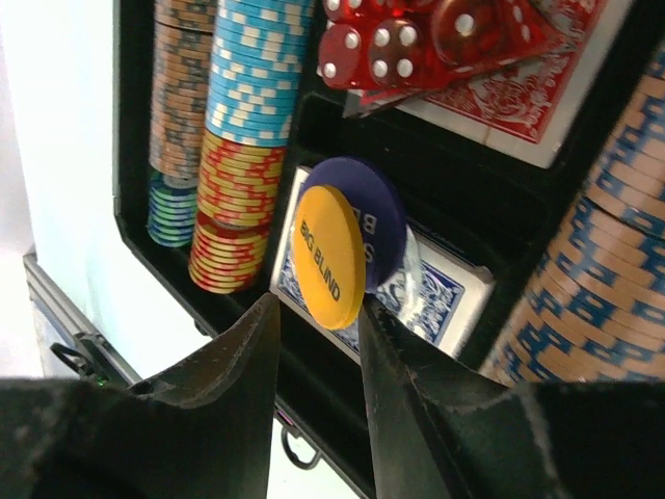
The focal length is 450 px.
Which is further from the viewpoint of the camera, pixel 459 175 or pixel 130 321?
pixel 130 321

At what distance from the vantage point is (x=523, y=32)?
0.342 ft

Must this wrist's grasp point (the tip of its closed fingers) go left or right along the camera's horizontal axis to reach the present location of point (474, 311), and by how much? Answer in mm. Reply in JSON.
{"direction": "right", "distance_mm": 50}

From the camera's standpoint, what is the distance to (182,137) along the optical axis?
212mm

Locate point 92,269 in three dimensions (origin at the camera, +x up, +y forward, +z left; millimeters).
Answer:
(-21, 460, 251)

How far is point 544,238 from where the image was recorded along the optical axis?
12.8 centimetres

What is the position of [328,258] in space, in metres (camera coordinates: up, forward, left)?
(-0.003, 0.143, 0.001)

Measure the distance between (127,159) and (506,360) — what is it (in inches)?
8.48

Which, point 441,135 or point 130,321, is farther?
point 130,321

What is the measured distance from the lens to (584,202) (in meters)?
0.106

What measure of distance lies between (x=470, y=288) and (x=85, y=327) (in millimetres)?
506

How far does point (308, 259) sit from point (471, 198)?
58mm

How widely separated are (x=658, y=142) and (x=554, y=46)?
3.6 cm

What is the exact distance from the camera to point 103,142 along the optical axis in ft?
1.214

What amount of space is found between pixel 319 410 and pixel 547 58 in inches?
5.73

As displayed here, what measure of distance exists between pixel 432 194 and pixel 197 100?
0.118m

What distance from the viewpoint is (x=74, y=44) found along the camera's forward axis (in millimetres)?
366

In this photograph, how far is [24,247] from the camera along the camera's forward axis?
0.646m

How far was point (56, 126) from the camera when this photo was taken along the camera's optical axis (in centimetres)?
43.7

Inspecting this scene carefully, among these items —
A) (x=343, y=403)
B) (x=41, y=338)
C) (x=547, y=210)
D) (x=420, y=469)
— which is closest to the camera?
(x=420, y=469)

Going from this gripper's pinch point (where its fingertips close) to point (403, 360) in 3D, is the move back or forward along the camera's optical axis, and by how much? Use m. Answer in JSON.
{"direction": "back", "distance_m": 0.060}

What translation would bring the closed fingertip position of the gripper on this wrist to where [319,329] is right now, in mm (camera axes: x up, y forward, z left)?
(-18, 49, 1)

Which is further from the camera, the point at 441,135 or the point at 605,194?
the point at 441,135

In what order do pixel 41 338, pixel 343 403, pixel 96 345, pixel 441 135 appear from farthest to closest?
pixel 41 338
pixel 96 345
pixel 343 403
pixel 441 135

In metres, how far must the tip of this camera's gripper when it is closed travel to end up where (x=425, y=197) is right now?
0.054

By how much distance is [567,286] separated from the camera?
0.108 m

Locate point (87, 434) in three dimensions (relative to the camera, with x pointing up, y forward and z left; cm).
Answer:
(-1.4, 3.3, 1.8)
